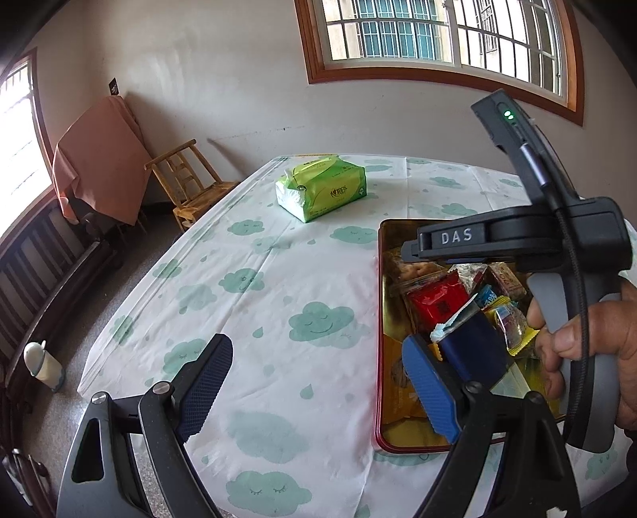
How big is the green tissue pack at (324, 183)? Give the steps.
True size ≈ 15.6 cm
Edges: (278, 203), (362, 167)
Size in pixels = √((362 - 278)² + (203 - 167)²) = 91 px
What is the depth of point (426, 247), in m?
0.132
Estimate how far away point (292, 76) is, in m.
0.984
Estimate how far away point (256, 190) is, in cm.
50.5
